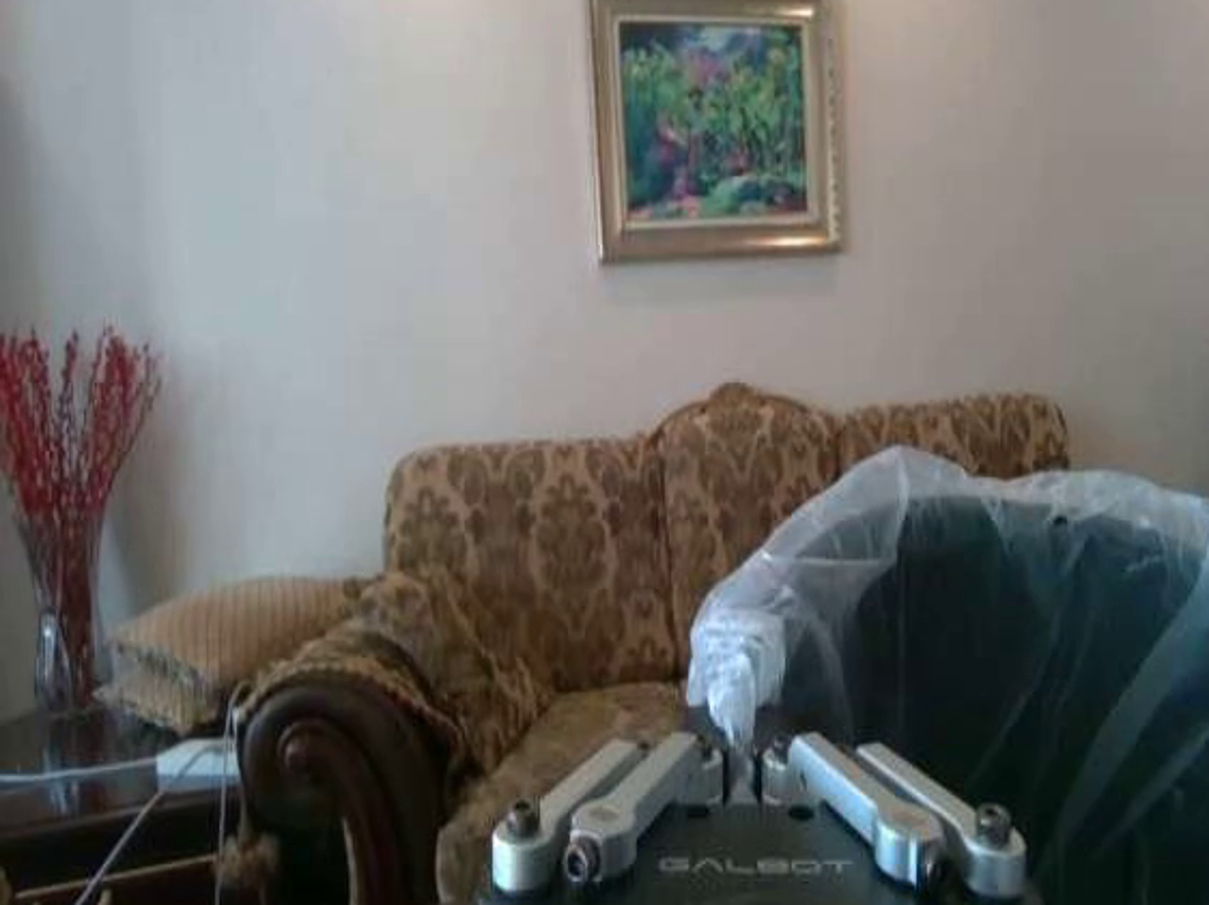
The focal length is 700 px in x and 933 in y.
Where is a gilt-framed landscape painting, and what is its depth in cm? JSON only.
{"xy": [715, 76], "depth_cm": 226.2}
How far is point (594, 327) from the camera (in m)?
2.221
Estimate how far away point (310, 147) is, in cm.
205.9
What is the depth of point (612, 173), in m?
2.208
